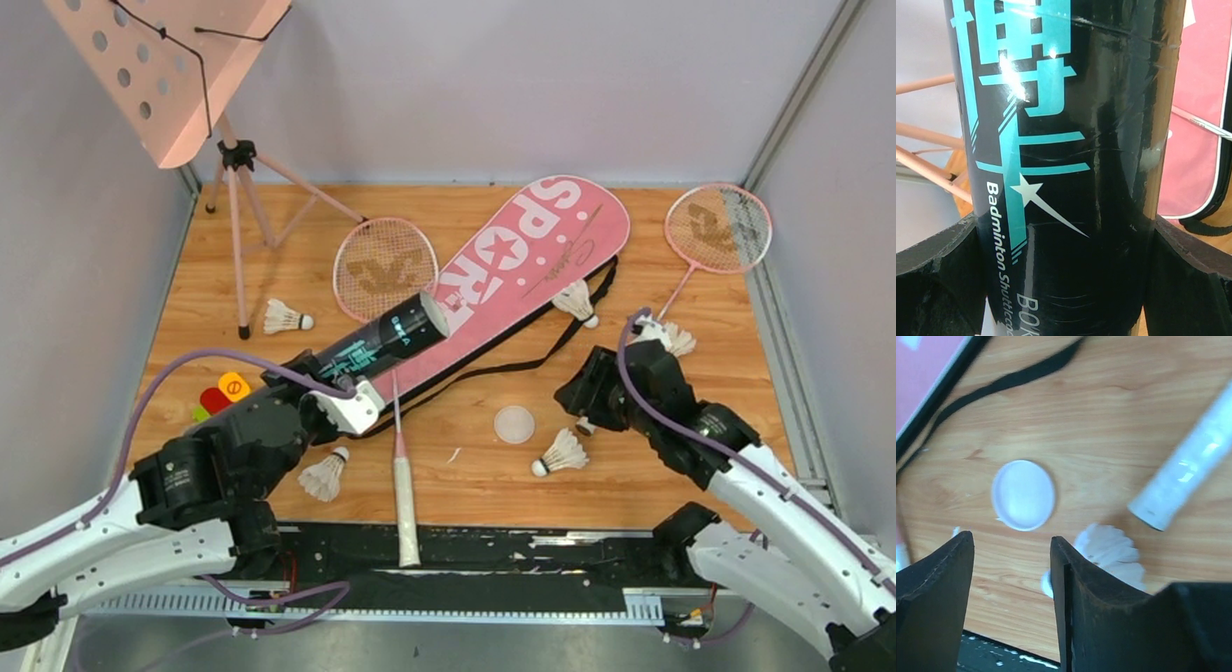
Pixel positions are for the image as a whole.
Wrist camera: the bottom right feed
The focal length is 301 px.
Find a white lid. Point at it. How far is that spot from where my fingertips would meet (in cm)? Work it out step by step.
Where the fingertips would meet: pixel (1010, 538), depth ≈ 14.9 cm
White lid: pixel (1023, 495), depth ≈ 28.4 cm
Forward = object depth − fingertip depth = 28.4 − 14.9 = 13.5 cm
Right of the fingertips ≈ 0.7 cm
Down from the fingertips ≈ -2.5 cm
Total distance = √(forward² + right² + down²) = √(13.5² + 0.7² + (-2.5)²) = 13.7 cm
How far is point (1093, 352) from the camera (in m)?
0.235
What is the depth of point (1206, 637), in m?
0.031
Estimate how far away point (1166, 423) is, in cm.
21.6
